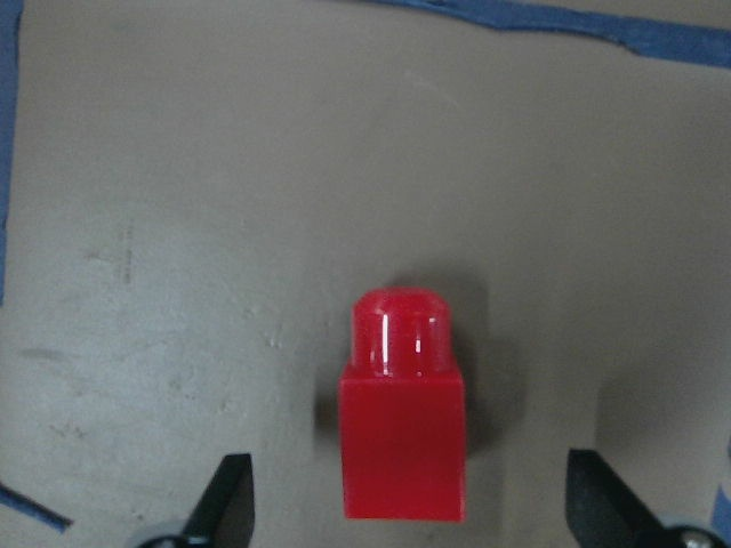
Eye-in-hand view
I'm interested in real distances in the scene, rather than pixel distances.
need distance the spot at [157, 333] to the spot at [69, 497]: Roughly 2.6 inches.
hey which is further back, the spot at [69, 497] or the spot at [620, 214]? The spot at [69, 497].
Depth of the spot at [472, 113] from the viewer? Roughly 5.9 inches.
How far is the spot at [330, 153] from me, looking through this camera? Roughly 6.1 inches.
